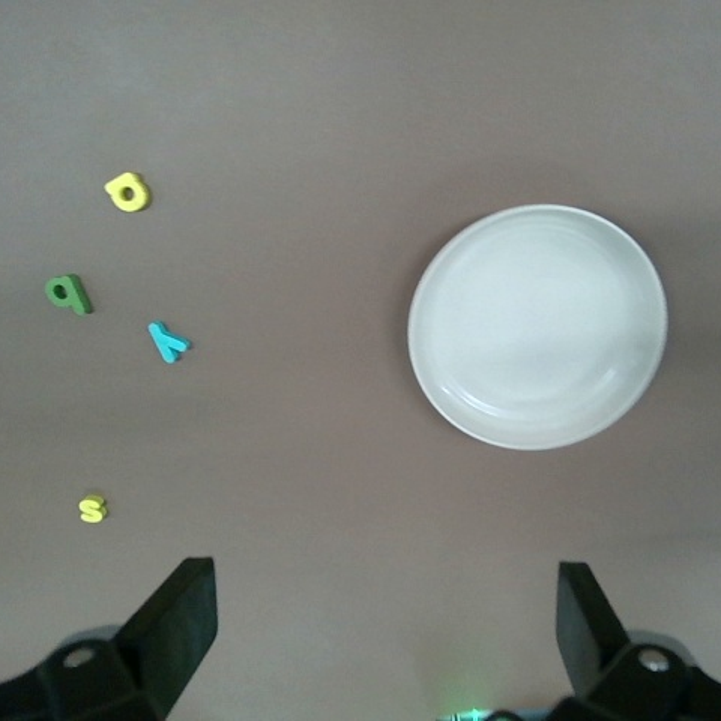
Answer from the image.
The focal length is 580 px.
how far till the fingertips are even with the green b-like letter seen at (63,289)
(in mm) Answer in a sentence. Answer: The green b-like letter seen at (63,289) lies ahead of the gripper tips, along the gripper axis, by 313 mm.
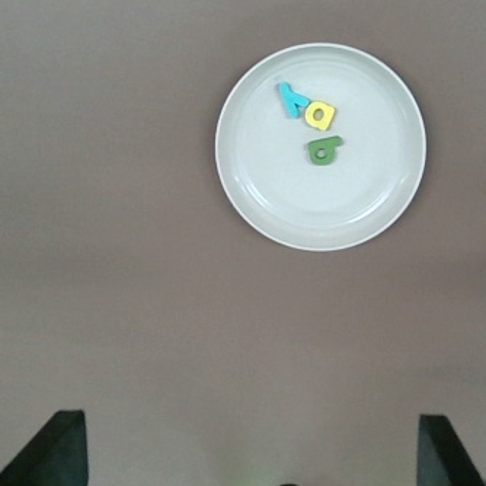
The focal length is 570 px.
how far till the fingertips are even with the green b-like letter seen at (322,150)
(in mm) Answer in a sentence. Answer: The green b-like letter seen at (322,150) lies ahead of the gripper tips, along the gripper axis, by 397 mm.
